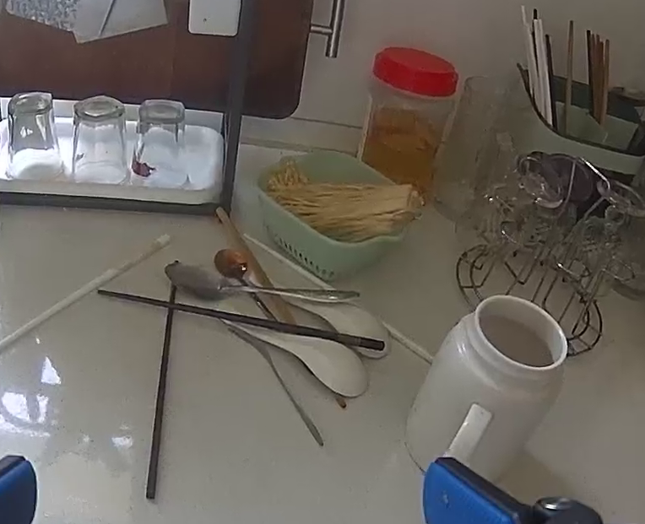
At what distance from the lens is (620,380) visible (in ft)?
1.96

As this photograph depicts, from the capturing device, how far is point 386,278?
2.102 ft

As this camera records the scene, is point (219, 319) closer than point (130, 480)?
No

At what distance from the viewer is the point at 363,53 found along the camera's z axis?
2.391 feet

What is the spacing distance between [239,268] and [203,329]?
8.2 cm

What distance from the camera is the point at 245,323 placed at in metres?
0.55

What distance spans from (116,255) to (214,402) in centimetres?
19.6

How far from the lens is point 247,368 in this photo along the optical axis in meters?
0.51

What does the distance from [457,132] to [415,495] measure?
0.43 m

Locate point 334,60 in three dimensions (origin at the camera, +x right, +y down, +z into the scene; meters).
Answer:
(0.019, -0.238, 0.727)

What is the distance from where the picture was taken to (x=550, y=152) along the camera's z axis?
2.250 ft

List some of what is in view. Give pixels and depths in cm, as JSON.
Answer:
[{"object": "red-lidded jar", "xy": [406, 125], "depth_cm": 69.0}, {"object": "empty white mug-shaped jar", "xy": [489, 391], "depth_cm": 39.8}, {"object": "white chopstick", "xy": [53, 311], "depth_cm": 51.3}, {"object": "wooden-handled spoon", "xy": [233, 262], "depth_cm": 59.7}, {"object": "white ceramic spoon", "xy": [329, 360], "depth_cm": 52.9}, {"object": "green basket", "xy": [333, 218], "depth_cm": 60.0}]

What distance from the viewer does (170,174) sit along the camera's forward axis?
2.189 feet

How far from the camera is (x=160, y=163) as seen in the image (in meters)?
0.67

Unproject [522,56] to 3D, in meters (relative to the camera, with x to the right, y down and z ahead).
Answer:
(0.252, -0.256, 0.736)

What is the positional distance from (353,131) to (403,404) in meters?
0.39

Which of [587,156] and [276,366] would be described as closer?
[276,366]

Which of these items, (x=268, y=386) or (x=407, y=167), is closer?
(x=268, y=386)
